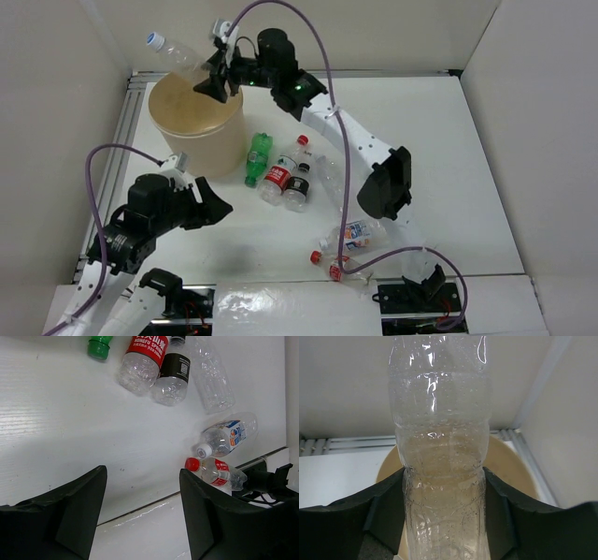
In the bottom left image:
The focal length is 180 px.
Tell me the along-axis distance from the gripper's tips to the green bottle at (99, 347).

207 mm along the approach axis.

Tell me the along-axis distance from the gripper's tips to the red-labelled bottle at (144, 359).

200 mm along the approach axis.

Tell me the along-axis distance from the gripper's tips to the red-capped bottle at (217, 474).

135 mm along the approach axis.

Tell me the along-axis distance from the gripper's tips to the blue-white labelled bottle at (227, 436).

192 mm along the approach axis.

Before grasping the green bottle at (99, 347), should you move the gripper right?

no

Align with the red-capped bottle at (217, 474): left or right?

Going by the photo, right.

